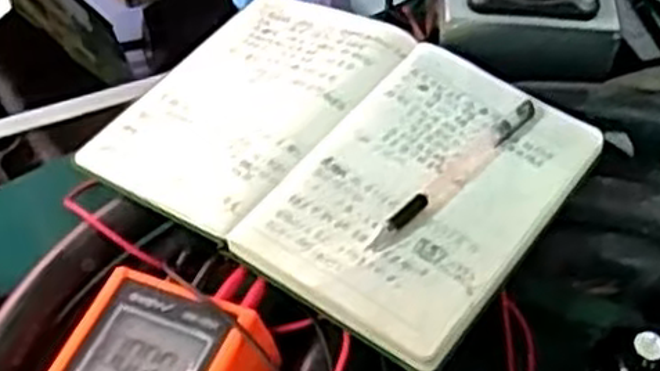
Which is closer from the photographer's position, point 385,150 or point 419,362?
point 419,362

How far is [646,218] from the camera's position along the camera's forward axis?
0.612 meters

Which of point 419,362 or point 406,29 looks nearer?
point 419,362

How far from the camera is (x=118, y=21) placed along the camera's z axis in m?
1.811

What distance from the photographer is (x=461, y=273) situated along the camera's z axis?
56.1cm

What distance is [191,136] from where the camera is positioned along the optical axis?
64.8 cm

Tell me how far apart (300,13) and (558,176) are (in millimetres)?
234

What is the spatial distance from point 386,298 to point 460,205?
8.3 cm

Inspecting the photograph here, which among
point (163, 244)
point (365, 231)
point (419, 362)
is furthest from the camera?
point (163, 244)

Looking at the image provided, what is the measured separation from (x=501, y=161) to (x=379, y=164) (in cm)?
7.6

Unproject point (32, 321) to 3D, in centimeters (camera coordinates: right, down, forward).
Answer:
(-17.7, 8.1, 57.1)

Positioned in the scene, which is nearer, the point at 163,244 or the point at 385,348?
the point at 385,348

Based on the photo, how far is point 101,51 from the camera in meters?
1.397

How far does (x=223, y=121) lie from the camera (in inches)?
25.58

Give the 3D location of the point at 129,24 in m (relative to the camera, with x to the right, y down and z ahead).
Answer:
(-0.372, -0.299, 1.781)

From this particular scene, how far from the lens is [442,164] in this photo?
610 millimetres

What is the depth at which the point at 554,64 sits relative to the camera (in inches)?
27.17

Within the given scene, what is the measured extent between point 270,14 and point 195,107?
4.17 inches

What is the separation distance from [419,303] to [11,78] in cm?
81.2

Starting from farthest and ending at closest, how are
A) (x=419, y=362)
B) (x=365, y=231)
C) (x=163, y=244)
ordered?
(x=163, y=244), (x=365, y=231), (x=419, y=362)

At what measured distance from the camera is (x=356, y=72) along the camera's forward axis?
0.662m

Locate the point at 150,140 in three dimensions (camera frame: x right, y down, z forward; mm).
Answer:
(-123, -31, 658)

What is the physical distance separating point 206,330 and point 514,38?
0.994 ft
